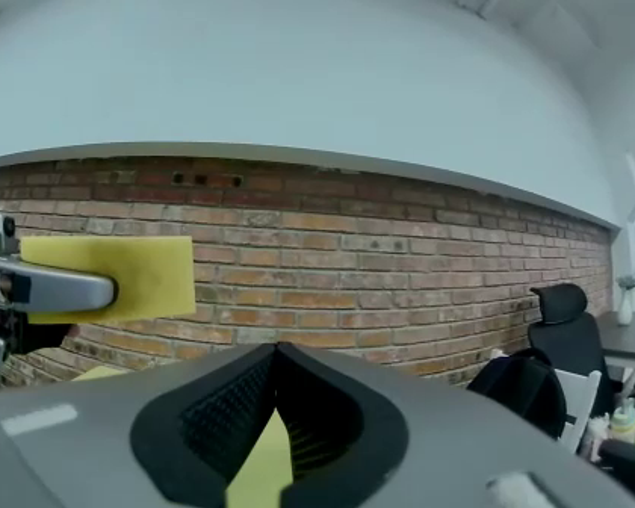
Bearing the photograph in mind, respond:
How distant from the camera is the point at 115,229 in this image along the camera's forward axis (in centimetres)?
55.1

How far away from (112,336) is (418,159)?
108.3 centimetres

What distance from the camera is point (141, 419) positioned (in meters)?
0.042

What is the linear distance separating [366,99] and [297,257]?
539mm

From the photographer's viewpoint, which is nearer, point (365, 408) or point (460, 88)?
point (365, 408)

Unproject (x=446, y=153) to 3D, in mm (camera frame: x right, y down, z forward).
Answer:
(431, -316, 674)

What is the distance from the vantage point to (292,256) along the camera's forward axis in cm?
67.2

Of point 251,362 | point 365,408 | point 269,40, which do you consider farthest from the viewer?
point 269,40

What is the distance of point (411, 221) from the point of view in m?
0.774

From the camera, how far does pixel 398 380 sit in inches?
3.14

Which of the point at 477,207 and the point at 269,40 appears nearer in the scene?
the point at 269,40

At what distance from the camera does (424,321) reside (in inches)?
29.57

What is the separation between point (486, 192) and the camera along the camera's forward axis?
0.866m

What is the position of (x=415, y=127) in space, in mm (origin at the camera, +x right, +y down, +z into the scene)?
(322, -392, 654)

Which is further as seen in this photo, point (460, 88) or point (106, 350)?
point (460, 88)

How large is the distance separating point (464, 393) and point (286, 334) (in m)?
0.626

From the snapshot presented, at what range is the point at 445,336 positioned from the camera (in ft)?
2.516

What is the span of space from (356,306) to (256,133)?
57.2cm

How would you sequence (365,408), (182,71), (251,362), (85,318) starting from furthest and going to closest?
1. (182,71)
2. (85,318)
3. (251,362)
4. (365,408)

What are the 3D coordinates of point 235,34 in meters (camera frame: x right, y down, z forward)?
(-0.253, -0.749, 0.544)

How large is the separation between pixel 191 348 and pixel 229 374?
0.648 m

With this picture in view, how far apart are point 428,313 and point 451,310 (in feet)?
0.339

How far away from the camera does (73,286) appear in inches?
4.31
